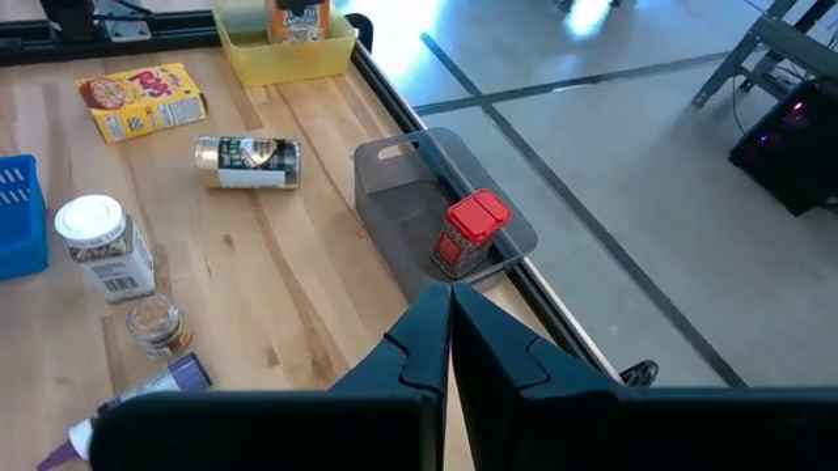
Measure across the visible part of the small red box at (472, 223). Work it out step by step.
Physical size: about 10.1 cm
Opposite edges: (443, 270), (492, 193)
Size in the image = sqrt((492 - 443)^2 + (270 - 193)^2) = 91 px
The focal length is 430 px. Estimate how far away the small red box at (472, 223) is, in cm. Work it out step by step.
Depth = focal length * physical size / size in the image = 430 * 10.1 / 91 = 47.7 cm
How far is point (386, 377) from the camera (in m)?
0.06
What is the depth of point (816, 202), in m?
2.05
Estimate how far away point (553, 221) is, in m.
1.79
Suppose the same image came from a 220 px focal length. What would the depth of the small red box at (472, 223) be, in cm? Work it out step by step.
Depth = focal length * physical size / size in the image = 220 * 10.1 / 91 = 24.4 cm
